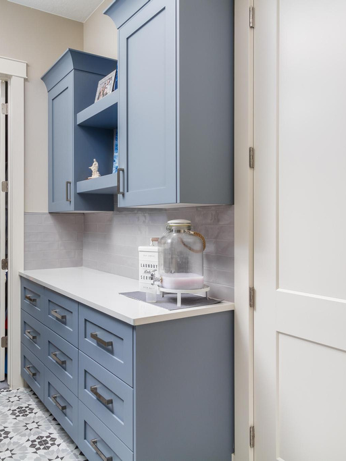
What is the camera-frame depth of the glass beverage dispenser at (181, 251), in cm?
177.9
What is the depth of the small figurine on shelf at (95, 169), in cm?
245.1
